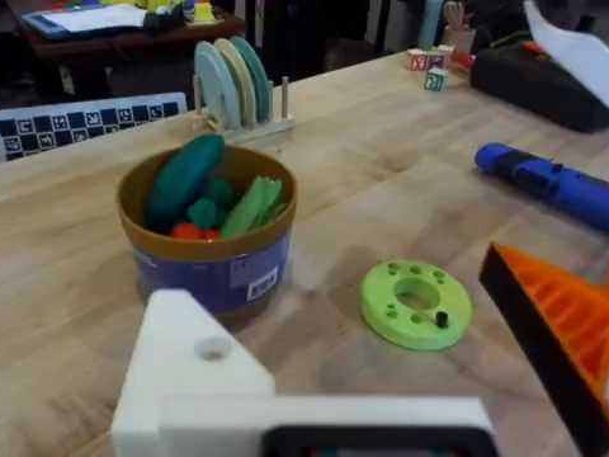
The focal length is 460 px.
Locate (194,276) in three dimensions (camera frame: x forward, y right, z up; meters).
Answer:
(0.309, -0.075, -0.032)

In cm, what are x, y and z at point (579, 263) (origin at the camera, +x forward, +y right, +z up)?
(46.9, 26.6, -3.4)

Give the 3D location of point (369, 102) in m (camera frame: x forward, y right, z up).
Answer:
(0.764, 0.105, 0.205)

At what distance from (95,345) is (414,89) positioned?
0.680 meters

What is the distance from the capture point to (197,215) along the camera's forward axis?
14.54 inches

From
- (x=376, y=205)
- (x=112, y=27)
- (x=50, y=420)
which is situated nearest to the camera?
(x=50, y=420)

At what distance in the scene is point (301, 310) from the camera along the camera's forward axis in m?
0.388

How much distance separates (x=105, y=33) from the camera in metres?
1.307

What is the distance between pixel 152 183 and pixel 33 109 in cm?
127.4

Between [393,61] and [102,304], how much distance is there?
2.525 ft

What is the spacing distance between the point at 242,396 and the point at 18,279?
381 mm

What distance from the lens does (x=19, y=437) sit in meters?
0.281

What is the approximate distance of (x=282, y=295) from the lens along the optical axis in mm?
400

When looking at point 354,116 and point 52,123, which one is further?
point 52,123

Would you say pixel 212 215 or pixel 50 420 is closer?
pixel 50 420

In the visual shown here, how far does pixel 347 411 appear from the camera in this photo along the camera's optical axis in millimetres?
87

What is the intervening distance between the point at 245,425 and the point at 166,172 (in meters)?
0.314

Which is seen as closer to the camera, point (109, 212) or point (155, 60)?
point (109, 212)

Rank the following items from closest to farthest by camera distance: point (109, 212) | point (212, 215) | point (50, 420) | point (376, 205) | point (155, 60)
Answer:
point (50, 420) → point (212, 215) → point (109, 212) → point (376, 205) → point (155, 60)

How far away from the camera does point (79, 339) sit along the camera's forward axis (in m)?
0.345

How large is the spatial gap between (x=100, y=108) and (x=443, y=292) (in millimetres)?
1400

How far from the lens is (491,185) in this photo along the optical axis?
57.6 cm

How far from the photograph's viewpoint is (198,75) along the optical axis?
614mm
